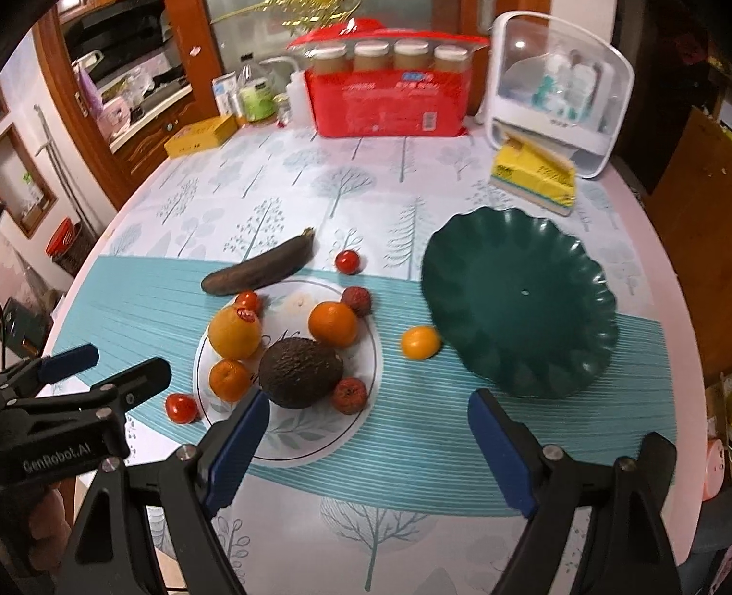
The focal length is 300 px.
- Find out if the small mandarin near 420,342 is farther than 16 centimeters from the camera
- Yes
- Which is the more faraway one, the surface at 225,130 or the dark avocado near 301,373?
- The surface at 225,130 is further away.
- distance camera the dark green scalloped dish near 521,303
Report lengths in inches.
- Maybe 11.1 inches.
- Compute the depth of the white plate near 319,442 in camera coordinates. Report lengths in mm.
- Maybe 230 millimeters.
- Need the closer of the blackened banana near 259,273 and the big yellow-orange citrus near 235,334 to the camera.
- The big yellow-orange citrus is closer to the camera.
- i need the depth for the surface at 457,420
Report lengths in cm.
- Its depth is about 23.1 centimeters.
